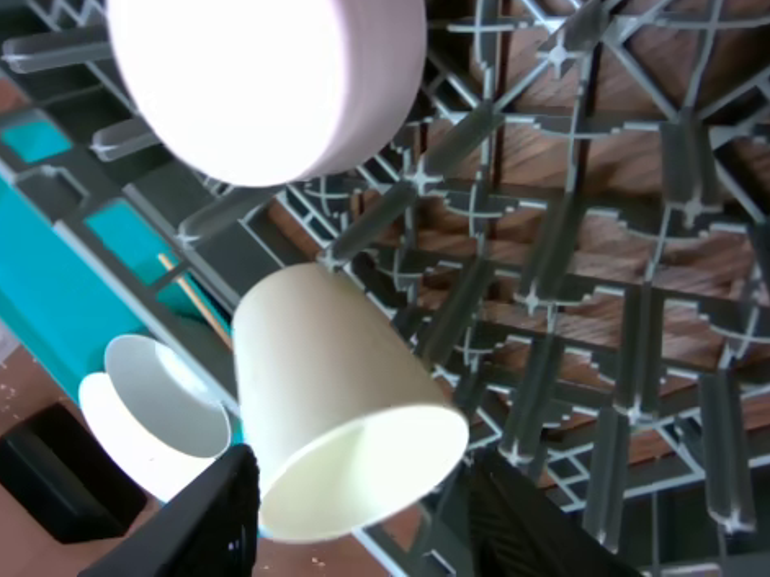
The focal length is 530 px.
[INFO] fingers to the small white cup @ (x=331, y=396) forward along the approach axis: 6.2 cm
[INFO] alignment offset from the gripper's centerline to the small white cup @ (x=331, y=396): 0.9 cm left, 2.9 cm down
